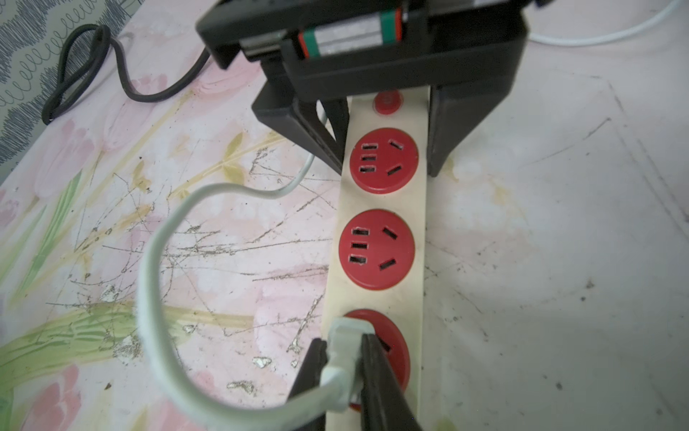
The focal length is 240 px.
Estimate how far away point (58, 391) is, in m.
0.19
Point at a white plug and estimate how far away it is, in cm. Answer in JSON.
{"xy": [345, 358], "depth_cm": 7.9}
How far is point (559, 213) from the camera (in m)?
0.13
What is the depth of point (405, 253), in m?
0.11
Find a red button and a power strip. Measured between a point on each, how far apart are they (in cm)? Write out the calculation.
Red button: at (388, 101), depth: about 14.4 cm
Power strip: at (383, 202), depth: about 12.8 cm
Gap in the image plane: about 5.7 cm
Depth gap = 14.4 - 12.8 = 1.6 cm
Straight-line distance = sqrt(gap in the image plane^2 + depth gap^2) = sqrt(5.7^2 + 1.6^2) = 5.9 cm
